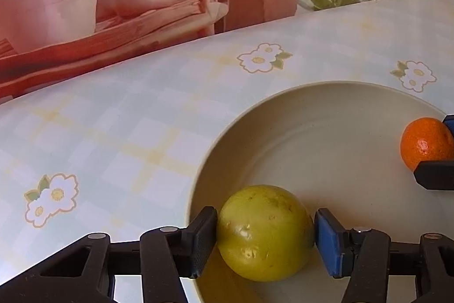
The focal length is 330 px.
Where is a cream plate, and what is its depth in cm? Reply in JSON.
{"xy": [325, 142], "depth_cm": 21.0}
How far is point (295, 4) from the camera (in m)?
0.449
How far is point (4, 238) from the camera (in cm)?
16.1
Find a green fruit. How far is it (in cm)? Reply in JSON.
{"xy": [264, 227], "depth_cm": 12.6}
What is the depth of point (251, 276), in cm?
13.0
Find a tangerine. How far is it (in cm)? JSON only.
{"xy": [427, 140], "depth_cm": 17.9}
